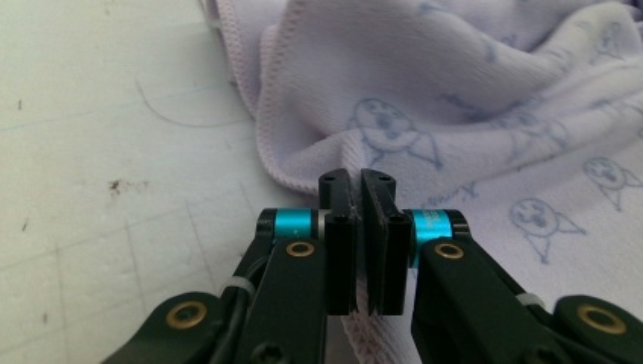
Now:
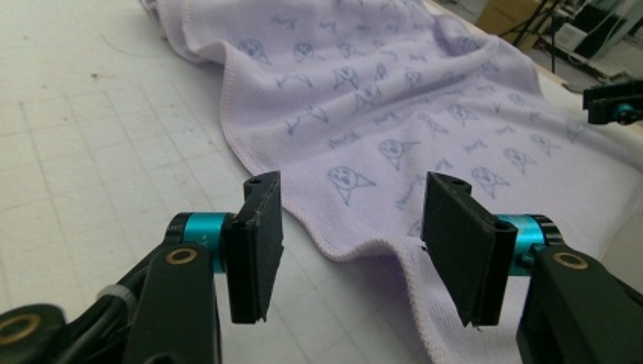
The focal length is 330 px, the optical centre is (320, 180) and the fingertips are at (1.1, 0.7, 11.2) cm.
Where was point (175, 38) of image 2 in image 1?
[249, 88]
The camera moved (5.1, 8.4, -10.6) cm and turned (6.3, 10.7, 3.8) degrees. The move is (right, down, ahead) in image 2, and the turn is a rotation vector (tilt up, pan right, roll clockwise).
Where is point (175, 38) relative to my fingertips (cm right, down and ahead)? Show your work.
In image 1: (249, 88)
Lens distortion: small
Without the rotation = (249, 88) rotated by (-6.3, -10.7, -3.8) degrees = (178, 129)
Parallax in y = 129 − 38 = 91 px
Pixels from centre = 129 − 180 = -51 px
Depth = (focal length × move down − pixels from centre × move ahead) ÷ parallax = (330 × 8.4 − (-51) × (-10.6)) ÷ 91 = (2772 − 540.6) ÷ 91 = 2231.4 ÷ 91 = 24.5 cm
Right of the camera ≈ -10.9 cm
Down from the camera ≈ -10.7 cm
Offset = (right, down, depth) − fingertips = (-10.9, -10.7, 24.5) − (1.1, 0.7, 11.2) = (-12.0, -11.4, 13.3) cm
Is that point where the fingertips would close? no
